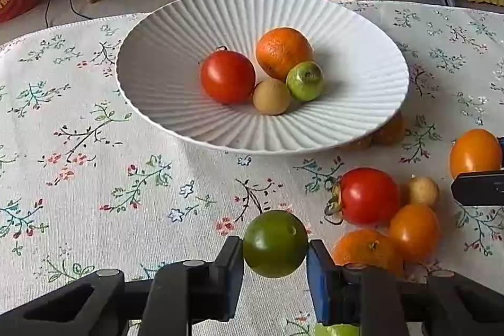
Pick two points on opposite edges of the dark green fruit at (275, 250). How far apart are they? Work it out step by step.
Actual size ~ 2.6 cm
Opposite edges: (275, 210), (275, 277)
Size in the image = 277 - 210 = 67 px
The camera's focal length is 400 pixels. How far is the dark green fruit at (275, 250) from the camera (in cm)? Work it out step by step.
Depth = focal length * actual size / size in the image = 400 * 2.6 / 67 = 15.5 cm
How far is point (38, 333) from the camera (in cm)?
6.1
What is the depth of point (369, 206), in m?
0.207
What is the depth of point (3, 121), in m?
0.262
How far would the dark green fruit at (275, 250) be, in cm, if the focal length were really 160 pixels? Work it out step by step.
Depth = focal length * actual size / size in the image = 160 * 2.6 / 67 = 6.2 cm
